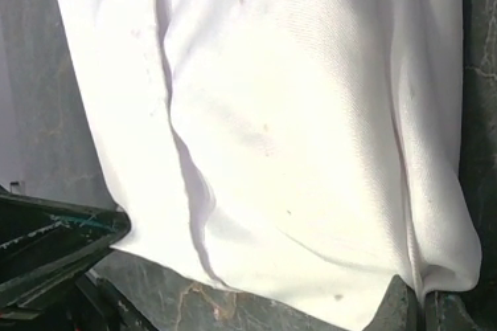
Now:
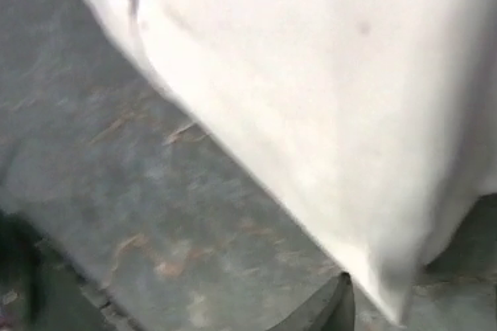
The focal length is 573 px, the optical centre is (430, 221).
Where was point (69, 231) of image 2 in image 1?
[140, 288]
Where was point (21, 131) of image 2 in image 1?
[96, 199]
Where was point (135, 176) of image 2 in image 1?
hidden
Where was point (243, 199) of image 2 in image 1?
hidden
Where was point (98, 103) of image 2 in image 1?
hidden
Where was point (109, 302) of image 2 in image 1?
out of view
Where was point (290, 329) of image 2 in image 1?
on the gripper
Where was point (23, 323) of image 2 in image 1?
out of view
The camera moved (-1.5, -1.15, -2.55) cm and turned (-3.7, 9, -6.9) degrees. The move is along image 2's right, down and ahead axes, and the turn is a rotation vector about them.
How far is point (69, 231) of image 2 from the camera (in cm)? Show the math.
Match in image 1: (140, 288)
Lens distortion: small
Corrected for the turn = (140, 288) rotated by (3.7, -9, 6.9) degrees = (13, 211)
Parallax in x = 13 - 69 = -56 px
Pixels from centre = 13 - 430 = -417 px
Depth = (focal length * move right - pixels from centre * move ahead) / parallax = (573 * (-1.5) - (-417) * (-2.55)) / (-56) = (-859.5 - 1063.35) / (-56) = -1922.85 / (-56) = 34.3 cm
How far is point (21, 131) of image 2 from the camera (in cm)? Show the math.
Match in image 1: (96, 199)
Lens distortion: small
Corrected for the turn = (96, 199) rotated by (3.7, -9, 6.9) degrees = (-33, 106)
Parallax in x = -33 - 21 = -54 px
Pixels from centre = -33 - 430 = -463 px
Depth = (focal length * move right - pixels from centre * move ahead) / parallax = (573 * (-1.5) - (-463) * (-2.55)) / (-54) = (-859.5 - 1180.65) / (-54) = -2040.15 / (-54) = 37.8 cm
